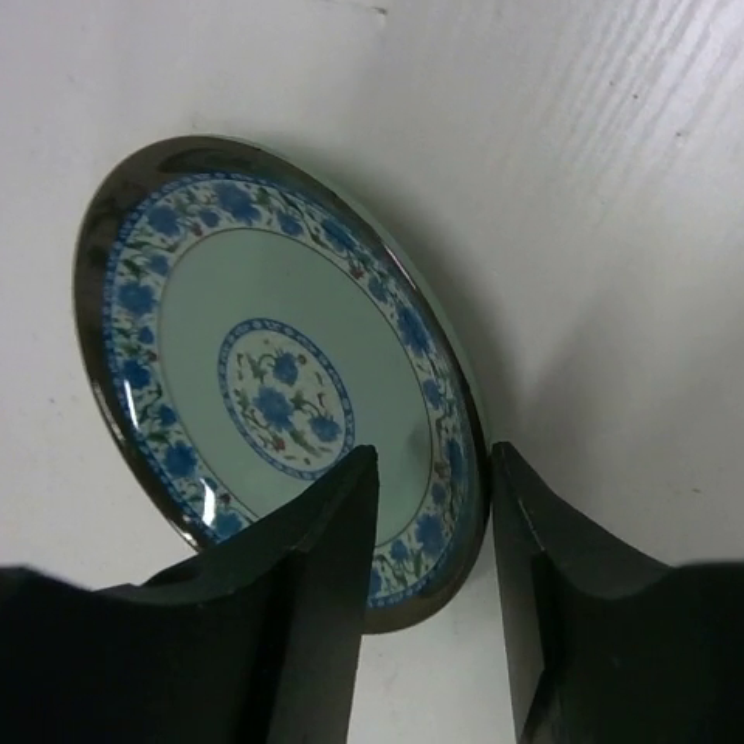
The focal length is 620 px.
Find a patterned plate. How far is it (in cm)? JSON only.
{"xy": [261, 340], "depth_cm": 17.9}
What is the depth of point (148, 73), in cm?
16.8
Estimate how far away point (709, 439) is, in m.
0.132
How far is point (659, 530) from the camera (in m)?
0.146
